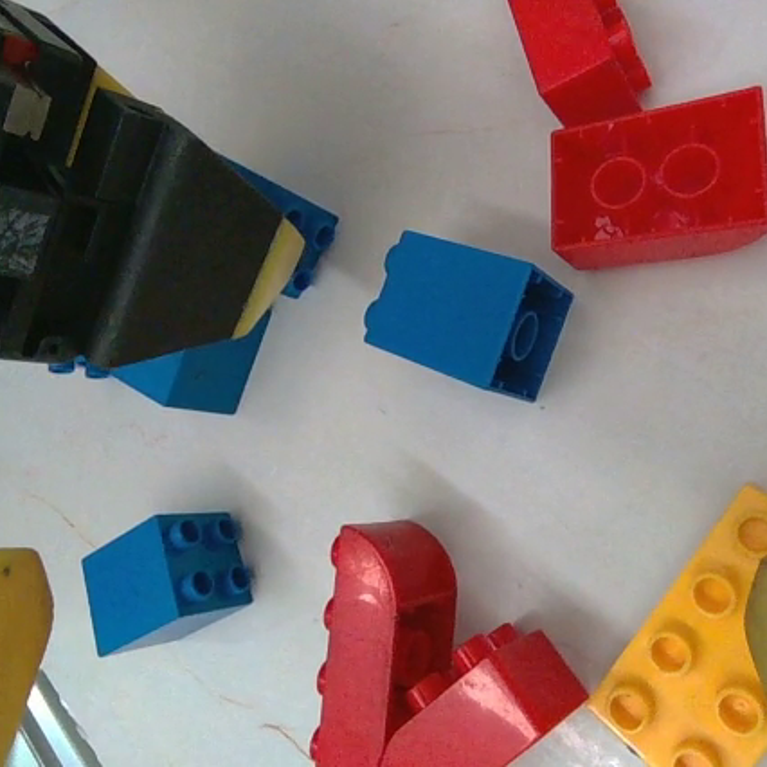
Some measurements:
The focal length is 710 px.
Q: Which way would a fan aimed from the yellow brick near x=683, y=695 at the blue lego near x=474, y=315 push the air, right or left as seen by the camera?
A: Left
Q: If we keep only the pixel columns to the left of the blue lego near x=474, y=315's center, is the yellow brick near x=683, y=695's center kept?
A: No
